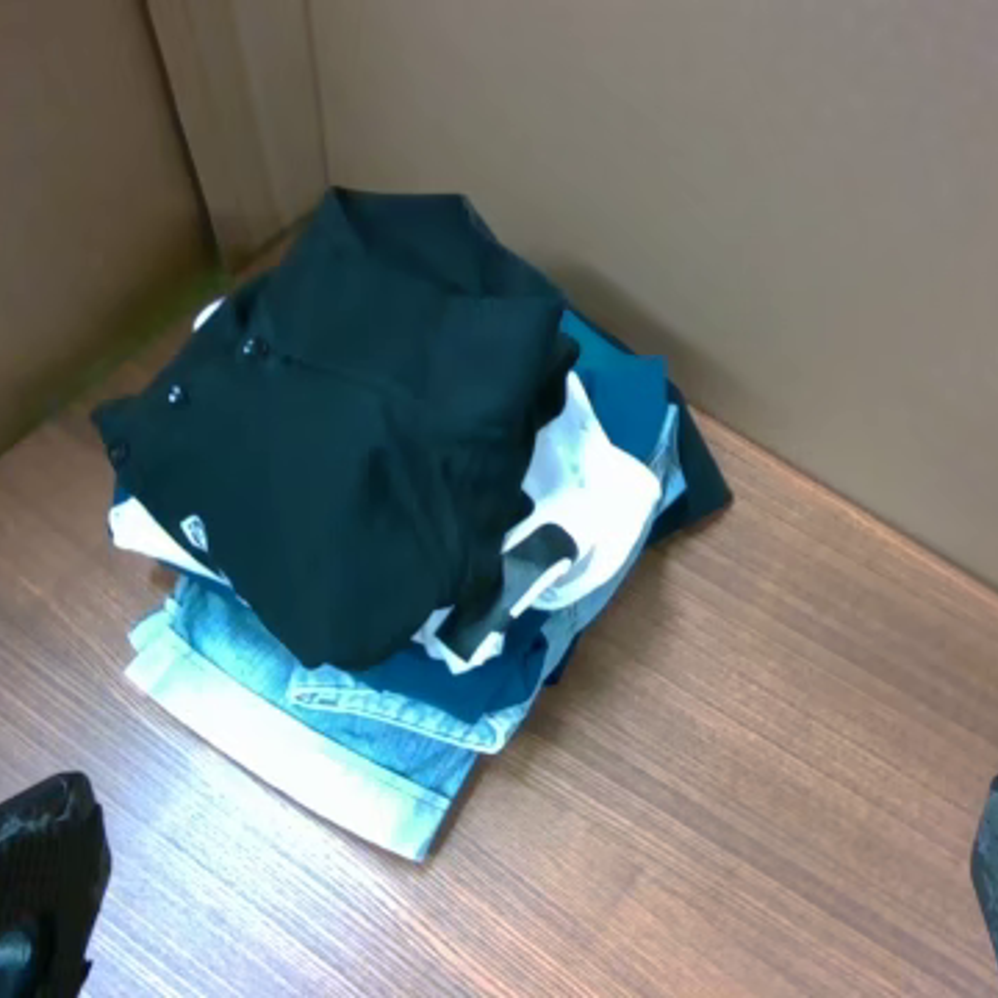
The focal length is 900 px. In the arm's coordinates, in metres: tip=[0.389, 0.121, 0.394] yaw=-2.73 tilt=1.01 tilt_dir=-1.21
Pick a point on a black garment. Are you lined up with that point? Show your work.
Black garment: pixel (320, 447)
Where the gripper would land if lowered straight down: below the picture
Offset right in the picture ≈ -0.079 m
Offset up in the picture ≈ 0.201 m
Picture right, in the arm's axes = (cos(yaw), sin(yaw)) = (cos(-2.73), sin(-2.73)) = (-0.916, -0.400)
Picture up, in the arm's axes = (-sin(yaw), cos(yaw)) = (0.400, -0.916)
Move = offset right * picture right + offset up * picture up = -0.079 * (-0.916, -0.400) + 0.201 * (0.400, -0.916) = (0.153, -0.153) m
New position = tip + move = (0.389, 0.121) + (0.153, -0.153) = (0.542, -0.032) m
Distance to move = sqrt(0.153^2 + (-0.153)^2) = 0.216 m
Lined up (within 0.02 m)? 0.216 >= 0.02, so no
